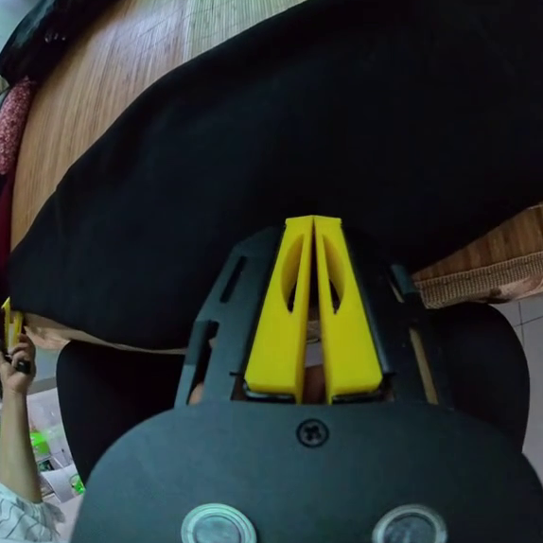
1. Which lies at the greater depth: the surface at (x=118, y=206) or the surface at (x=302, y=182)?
The surface at (x=118, y=206) is deeper.
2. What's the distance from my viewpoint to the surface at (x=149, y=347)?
26.4 cm from the camera.
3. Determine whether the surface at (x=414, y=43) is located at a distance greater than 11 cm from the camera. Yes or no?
Yes
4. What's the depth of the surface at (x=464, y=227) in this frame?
Depth: 14.6 cm.
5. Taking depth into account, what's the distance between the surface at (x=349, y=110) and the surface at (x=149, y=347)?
They're about 29.8 cm apart.
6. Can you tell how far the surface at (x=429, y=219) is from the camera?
I'd say 15.2 cm.
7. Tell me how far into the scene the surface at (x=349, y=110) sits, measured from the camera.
The surface at (x=349, y=110) sits about 18.2 cm away.
